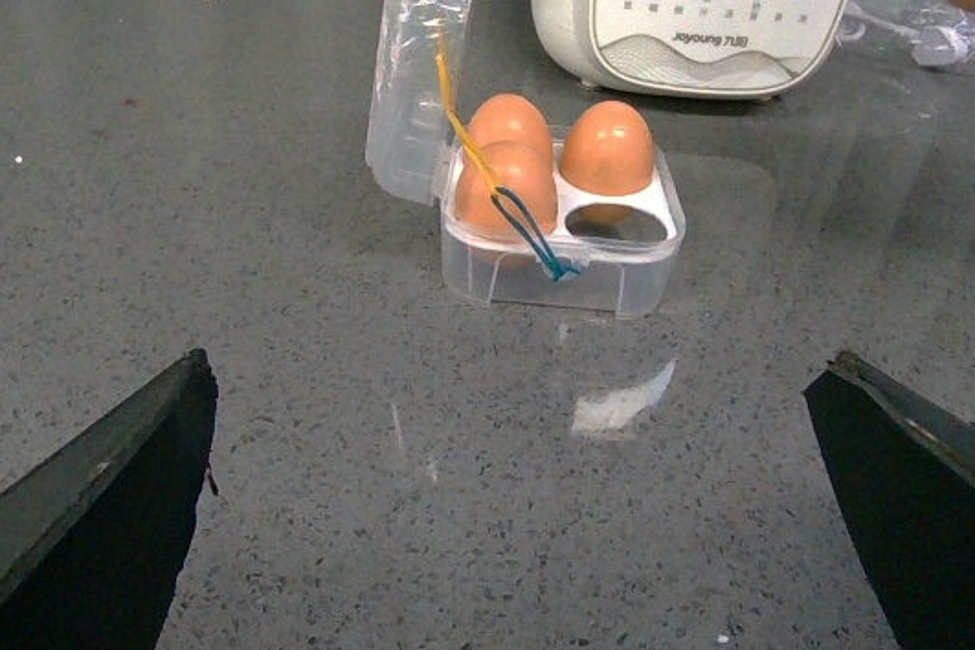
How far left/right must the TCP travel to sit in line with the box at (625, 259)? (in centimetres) 6.1 cm to the right
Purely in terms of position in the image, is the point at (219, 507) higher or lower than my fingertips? lower
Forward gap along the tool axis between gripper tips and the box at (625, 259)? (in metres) 0.165 m
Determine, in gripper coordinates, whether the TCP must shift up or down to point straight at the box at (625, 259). down
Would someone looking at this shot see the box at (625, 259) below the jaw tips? no
